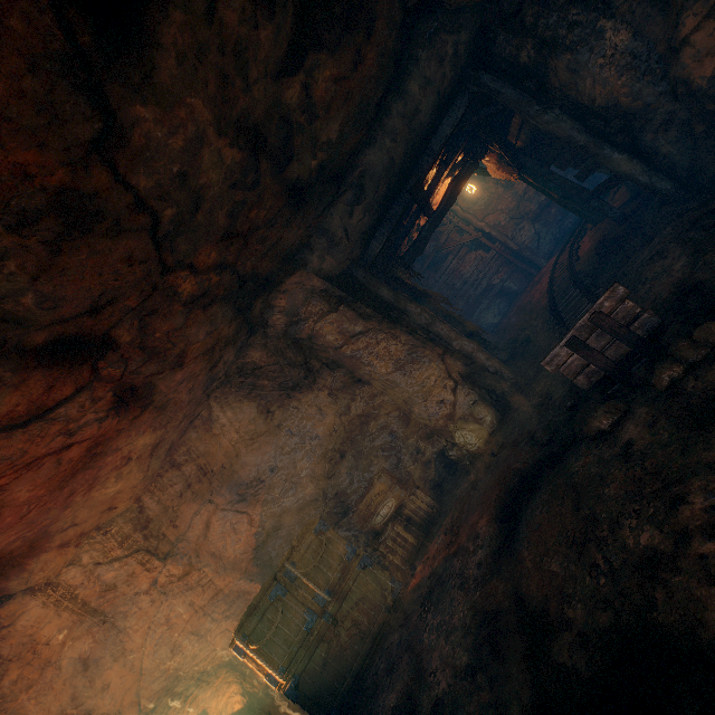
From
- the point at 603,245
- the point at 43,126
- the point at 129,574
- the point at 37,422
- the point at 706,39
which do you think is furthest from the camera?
the point at 603,245

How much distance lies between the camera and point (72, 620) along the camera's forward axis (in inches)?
253

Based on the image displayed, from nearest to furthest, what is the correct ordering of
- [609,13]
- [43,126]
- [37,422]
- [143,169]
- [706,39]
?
[43,126] → [143,169] → [37,422] → [706,39] → [609,13]

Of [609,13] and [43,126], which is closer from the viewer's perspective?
[43,126]

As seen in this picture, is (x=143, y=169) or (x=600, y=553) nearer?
(x=600, y=553)

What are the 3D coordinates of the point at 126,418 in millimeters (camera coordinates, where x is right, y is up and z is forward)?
(-3358, -886, 5203)

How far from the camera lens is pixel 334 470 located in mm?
8547

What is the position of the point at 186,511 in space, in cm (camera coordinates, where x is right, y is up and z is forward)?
(-384, -344, 801)

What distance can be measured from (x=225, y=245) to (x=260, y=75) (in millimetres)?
1870

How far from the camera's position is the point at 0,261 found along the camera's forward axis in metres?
2.52

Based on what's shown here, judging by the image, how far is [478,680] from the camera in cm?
318

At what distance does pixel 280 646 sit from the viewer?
5148mm

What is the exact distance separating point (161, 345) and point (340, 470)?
533cm

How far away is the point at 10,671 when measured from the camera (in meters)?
5.62

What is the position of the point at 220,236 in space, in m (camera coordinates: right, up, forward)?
(-1.70, 1.50, 4.43)

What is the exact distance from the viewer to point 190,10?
2.64 meters

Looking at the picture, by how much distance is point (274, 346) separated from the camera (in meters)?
7.73

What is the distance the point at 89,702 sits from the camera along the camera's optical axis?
639cm

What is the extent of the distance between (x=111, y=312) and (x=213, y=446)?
16.4 feet

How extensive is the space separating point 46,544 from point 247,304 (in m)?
5.04

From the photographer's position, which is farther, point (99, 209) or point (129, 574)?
point (129, 574)

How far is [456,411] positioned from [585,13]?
6663mm

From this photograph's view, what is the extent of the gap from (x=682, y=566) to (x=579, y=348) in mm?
2507
